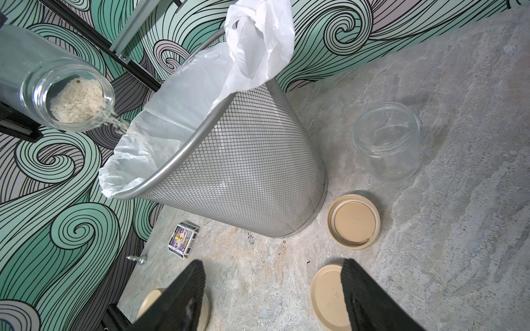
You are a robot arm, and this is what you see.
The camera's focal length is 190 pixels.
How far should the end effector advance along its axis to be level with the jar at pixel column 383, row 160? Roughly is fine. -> 18 centimetres.
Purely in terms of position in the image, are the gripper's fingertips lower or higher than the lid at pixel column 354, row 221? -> The gripper's fingertips are lower in the image.
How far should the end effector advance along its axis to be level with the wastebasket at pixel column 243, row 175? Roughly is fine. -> 12 centimetres.
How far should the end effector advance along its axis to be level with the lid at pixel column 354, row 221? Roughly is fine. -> 18 centimetres.
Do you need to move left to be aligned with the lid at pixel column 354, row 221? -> No.
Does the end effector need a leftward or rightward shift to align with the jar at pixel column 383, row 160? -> Right, no doubt.
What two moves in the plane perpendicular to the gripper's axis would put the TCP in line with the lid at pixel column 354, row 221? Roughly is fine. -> It's 14 centimetres right and 13 centimetres down in the gripper's frame.
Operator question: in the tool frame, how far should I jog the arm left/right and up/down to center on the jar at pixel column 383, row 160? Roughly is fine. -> The alignment correction needed for the jar at pixel column 383, row 160 in the end effector's frame is 16 centimetres right and 3 centimetres down.
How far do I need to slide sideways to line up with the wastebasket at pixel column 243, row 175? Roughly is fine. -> 3 centimetres left, roughly.
